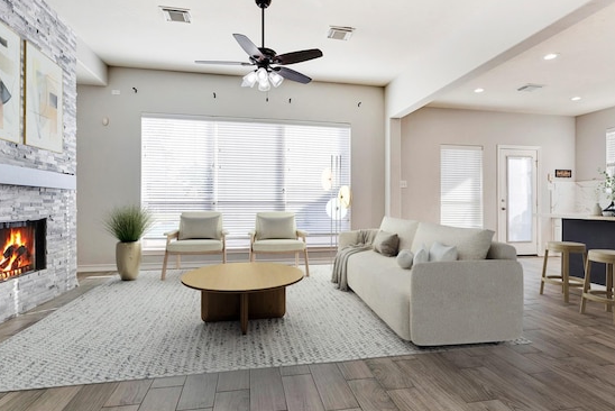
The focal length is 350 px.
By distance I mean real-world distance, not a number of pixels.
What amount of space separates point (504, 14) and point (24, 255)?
16.4 feet

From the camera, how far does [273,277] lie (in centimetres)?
297

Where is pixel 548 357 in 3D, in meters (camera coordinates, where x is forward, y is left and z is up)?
(2.39, -1.62, -1.02)

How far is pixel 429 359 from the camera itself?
2.35 metres

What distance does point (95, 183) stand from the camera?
5.12m

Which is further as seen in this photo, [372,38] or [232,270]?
[372,38]

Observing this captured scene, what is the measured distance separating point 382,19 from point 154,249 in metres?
4.36

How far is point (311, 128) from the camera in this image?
5.73 meters

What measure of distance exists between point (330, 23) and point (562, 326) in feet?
11.9

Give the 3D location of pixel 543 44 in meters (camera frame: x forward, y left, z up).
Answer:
(3.84, -2.65, 1.81)

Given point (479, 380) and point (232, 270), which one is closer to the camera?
point (479, 380)

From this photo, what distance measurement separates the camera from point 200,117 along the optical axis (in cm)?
535

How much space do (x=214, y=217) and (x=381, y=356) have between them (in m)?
3.30

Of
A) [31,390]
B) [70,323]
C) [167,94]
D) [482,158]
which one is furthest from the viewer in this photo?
[482,158]

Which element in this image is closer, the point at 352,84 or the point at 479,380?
the point at 479,380

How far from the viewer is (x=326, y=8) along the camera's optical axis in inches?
134

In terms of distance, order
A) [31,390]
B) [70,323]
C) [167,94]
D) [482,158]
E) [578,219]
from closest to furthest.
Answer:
[31,390], [70,323], [578,219], [167,94], [482,158]

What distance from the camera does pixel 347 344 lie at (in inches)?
102

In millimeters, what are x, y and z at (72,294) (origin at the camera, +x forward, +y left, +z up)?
(3881, 2582, -976)

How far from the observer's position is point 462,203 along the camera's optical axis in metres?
6.65

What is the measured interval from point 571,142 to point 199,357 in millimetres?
7979

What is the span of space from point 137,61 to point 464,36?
14.0ft

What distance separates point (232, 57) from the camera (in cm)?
467
